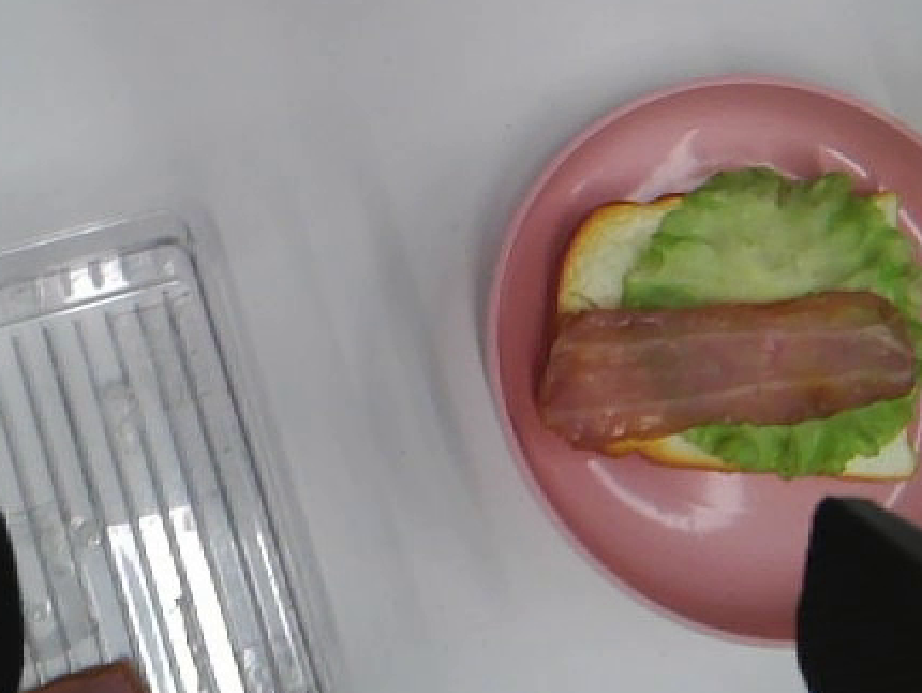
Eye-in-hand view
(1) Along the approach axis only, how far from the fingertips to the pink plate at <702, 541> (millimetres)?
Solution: 238
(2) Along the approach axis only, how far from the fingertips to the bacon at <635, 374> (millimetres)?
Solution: 240
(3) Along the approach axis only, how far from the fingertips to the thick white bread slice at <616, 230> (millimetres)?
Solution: 273
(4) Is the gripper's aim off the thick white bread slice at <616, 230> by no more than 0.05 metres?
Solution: No.
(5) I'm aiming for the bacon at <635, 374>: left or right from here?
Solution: right
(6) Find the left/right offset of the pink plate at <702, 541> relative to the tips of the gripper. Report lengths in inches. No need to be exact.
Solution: right by 4
